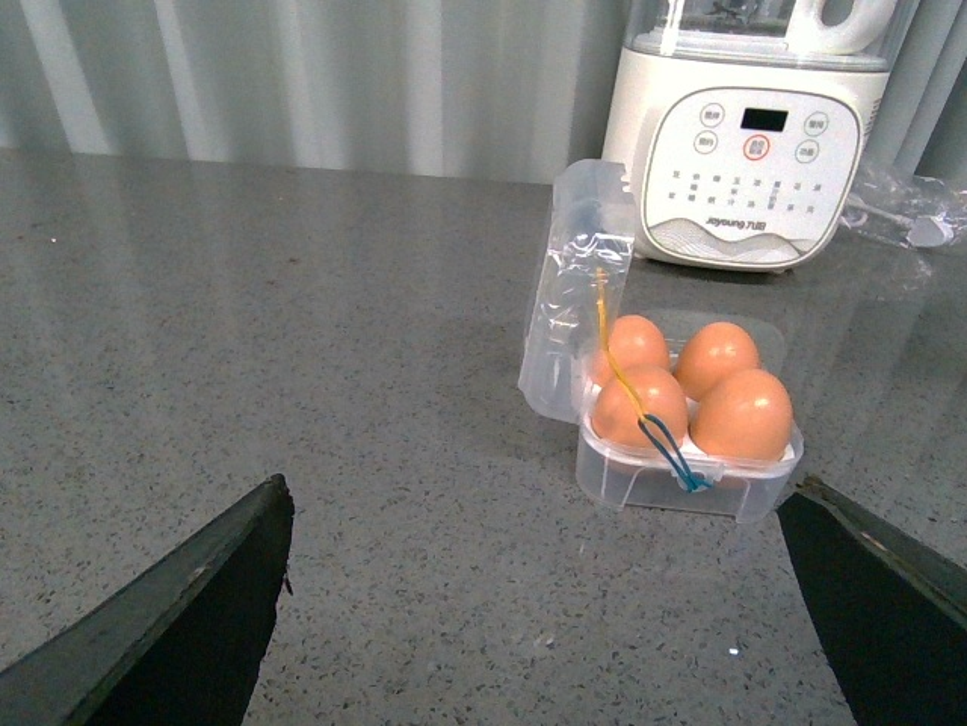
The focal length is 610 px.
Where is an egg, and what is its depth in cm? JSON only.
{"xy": [744, 416], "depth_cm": 26.4}
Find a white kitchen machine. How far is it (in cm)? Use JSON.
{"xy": [747, 102], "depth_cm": 44.2}
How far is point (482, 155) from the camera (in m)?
0.758
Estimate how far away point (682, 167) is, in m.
0.472
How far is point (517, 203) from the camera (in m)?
0.695
